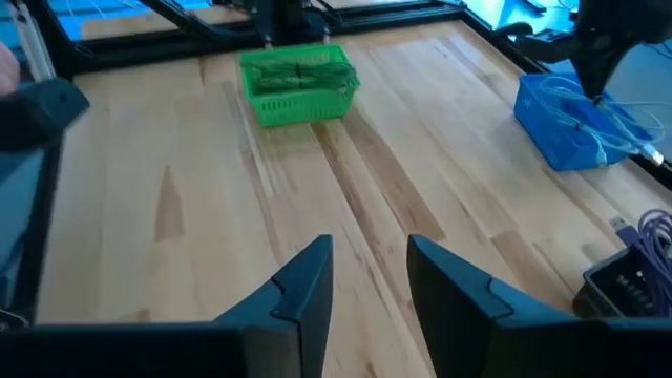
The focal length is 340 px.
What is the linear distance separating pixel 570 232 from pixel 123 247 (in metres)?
0.50

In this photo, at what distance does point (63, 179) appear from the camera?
15.90 inches

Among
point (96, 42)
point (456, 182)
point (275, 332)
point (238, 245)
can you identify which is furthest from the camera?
point (96, 42)

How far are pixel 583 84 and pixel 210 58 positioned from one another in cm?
55.3

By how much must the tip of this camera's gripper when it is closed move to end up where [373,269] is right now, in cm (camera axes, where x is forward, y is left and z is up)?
(24.4, -2.1, -6.4)

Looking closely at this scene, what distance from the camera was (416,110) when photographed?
52.1 centimetres

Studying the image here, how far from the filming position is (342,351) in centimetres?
30.3

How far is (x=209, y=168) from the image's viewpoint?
427mm

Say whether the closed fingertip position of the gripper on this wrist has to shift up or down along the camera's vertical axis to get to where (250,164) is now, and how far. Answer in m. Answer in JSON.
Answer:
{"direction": "up", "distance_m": 0.051}

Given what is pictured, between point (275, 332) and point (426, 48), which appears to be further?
point (426, 48)

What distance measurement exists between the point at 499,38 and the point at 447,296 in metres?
0.71

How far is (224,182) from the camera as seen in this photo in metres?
0.41

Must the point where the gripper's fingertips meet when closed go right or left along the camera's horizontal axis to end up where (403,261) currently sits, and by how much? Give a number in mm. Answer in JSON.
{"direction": "right", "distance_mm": 54}

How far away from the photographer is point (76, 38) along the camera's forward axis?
571mm

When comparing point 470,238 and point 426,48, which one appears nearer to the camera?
point 470,238

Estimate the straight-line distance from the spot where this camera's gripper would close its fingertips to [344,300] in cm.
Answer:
24.0

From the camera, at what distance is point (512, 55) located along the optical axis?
0.62 meters

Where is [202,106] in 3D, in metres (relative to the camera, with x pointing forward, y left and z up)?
(0.500, 0.207, 0.122)

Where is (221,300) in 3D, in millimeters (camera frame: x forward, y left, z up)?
(324, 116, -106)

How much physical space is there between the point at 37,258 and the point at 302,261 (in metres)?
0.40

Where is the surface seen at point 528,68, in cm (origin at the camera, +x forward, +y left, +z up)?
(59.6, -32.7, 21.3)

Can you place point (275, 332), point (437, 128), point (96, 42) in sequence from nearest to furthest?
1. point (275, 332)
2. point (437, 128)
3. point (96, 42)

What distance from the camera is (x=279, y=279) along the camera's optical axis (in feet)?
0.24

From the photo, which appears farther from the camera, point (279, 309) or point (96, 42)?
point (96, 42)

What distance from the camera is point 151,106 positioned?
0.50 m

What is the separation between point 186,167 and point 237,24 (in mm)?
335

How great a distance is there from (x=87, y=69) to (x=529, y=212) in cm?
67.7
